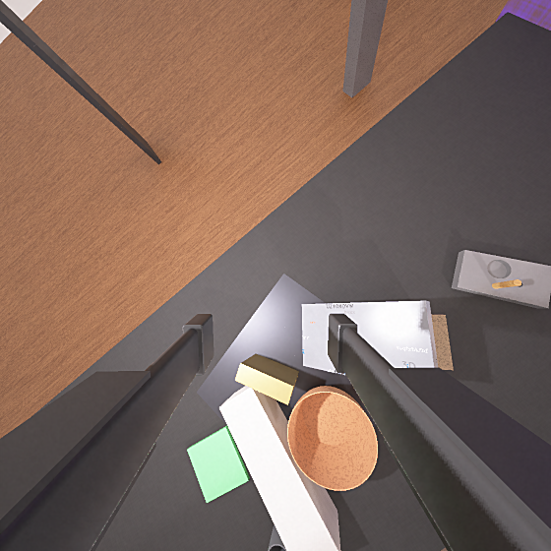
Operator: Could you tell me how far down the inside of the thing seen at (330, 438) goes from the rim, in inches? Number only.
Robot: 2.7
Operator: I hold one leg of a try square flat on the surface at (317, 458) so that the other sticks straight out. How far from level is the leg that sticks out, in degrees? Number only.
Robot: 15
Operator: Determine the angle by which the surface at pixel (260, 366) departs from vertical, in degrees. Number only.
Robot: 1
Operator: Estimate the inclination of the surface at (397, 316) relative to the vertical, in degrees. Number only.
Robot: 59
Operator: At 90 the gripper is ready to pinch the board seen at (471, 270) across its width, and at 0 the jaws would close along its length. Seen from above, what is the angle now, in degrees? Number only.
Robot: 18
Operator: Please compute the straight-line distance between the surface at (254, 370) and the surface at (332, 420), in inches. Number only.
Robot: 6.8
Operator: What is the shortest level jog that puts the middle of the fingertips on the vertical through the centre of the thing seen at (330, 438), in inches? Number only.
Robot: 6.8
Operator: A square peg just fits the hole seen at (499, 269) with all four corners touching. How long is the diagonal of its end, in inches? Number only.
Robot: 1.3
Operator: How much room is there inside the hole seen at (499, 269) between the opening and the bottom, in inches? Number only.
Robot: 0.3
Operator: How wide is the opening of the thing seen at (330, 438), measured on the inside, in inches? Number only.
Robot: 4.9
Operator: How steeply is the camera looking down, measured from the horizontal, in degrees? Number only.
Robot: 74
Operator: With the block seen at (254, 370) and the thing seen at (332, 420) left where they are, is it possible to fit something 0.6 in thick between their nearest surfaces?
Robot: No.
